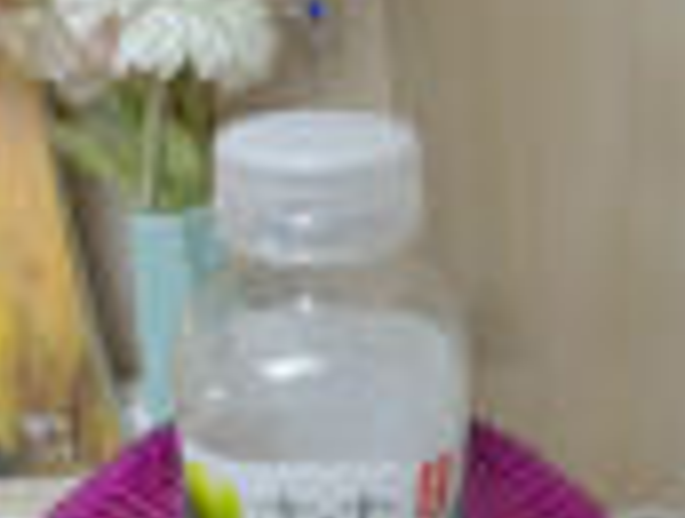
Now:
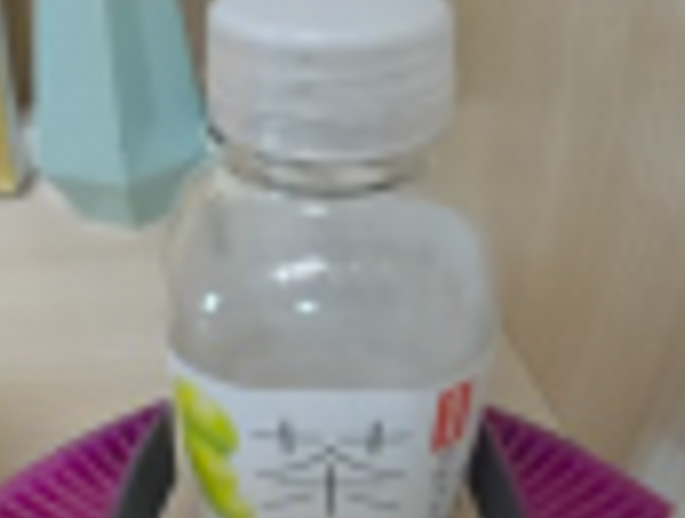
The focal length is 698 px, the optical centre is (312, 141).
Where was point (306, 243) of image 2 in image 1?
moved
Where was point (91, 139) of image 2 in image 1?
hidden
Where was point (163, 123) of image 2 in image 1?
hidden
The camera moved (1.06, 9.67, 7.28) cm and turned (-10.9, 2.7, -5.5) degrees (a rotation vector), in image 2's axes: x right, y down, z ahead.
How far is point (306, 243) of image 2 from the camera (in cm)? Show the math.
In image 1: it moved, so can't triangulate
Depth: about 11.0 cm
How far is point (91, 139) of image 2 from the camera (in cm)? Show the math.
In image 1: hidden, so can't triangulate
Depth: about 33.6 cm
